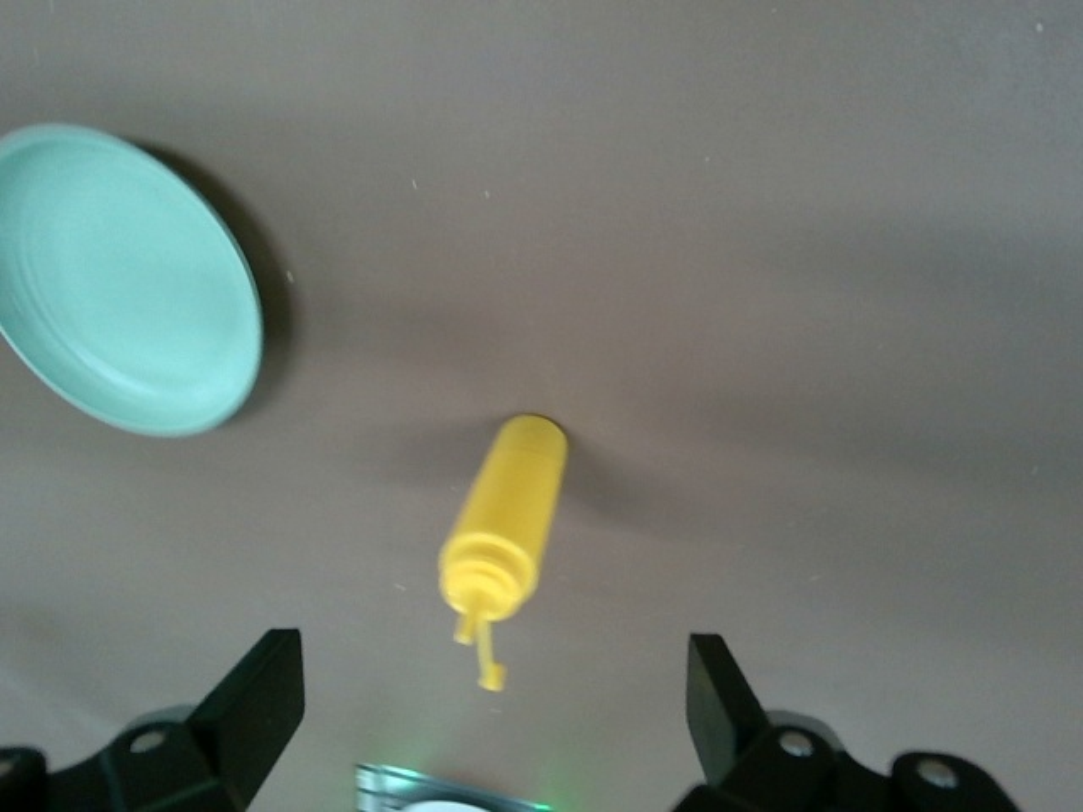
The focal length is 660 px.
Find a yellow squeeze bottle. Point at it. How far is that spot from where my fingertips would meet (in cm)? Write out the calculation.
Where the fingertips would meet: at (502, 646), depth: about 16.4 cm
Yellow squeeze bottle: at (505, 521), depth: about 33.2 cm
Ahead = object depth - fingertip depth = 33.2 - 16.4 = 16.8 cm
Right of the fingertips: about -1.0 cm
Down from the fingertips: about -0.2 cm
Distance = sqrt(ahead^2 + right^2 + down^2) = sqrt(16.8^2 + (-1.0)^2 + (-0.2)^2) = 16.8 cm
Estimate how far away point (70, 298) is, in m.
0.447
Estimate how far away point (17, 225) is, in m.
0.422
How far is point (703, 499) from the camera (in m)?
0.441
